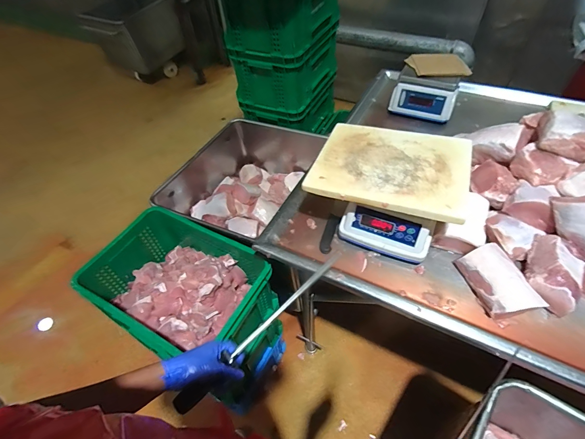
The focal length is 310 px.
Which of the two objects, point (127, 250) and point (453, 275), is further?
point (127, 250)

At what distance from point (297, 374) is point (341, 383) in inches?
7.94

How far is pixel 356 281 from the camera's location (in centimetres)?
76.5

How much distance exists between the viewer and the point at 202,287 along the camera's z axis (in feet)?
3.11

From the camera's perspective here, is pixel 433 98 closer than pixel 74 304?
Yes

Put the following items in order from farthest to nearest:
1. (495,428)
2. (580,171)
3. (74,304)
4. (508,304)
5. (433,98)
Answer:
(74,304) > (433,98) > (495,428) > (580,171) > (508,304)

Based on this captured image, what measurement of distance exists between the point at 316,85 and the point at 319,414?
1.54 m

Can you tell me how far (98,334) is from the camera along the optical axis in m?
1.75

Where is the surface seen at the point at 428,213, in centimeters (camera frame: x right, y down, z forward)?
(30.5, -1.3, 69.6)

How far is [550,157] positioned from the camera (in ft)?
2.67

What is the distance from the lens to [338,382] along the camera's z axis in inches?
55.66

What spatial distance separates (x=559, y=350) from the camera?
0.67m

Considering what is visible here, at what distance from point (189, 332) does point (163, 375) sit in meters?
0.47

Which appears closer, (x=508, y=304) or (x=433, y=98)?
(x=508, y=304)

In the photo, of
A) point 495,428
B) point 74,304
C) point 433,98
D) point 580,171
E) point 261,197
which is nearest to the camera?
point 580,171

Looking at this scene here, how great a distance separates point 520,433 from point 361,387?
0.62 meters

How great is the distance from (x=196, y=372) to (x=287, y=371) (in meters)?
1.04

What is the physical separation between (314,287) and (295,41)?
0.98 meters

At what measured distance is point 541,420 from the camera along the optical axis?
34.46 inches

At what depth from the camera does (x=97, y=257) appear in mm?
999

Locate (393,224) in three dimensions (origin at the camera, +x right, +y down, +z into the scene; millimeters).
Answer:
(256, 13, 784)

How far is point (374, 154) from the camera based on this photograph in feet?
2.77

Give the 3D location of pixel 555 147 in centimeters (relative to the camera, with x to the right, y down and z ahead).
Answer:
(68.5, -18.8, 80.7)
